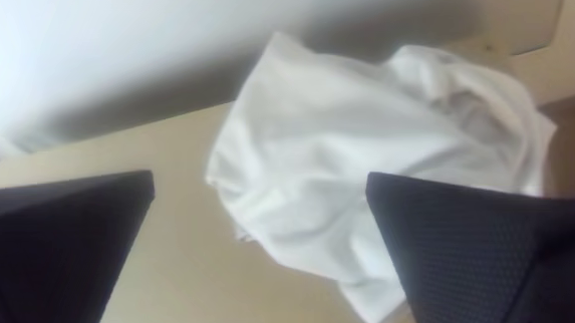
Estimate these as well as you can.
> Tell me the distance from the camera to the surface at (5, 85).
28 inches
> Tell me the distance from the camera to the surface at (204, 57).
25 inches
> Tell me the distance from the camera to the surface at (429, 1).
20 inches
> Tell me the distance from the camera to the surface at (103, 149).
21 inches
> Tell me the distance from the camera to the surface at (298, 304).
13 inches
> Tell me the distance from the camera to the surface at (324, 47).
24 inches
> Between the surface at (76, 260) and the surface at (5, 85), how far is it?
40 inches
